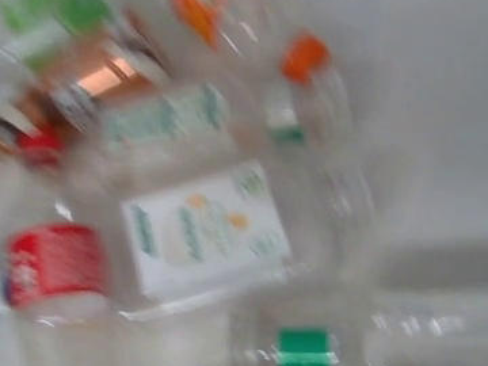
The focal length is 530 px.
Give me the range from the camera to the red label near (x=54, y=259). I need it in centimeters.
The red label near (x=54, y=259) sits about 31.6 cm away.
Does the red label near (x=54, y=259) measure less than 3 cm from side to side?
No.
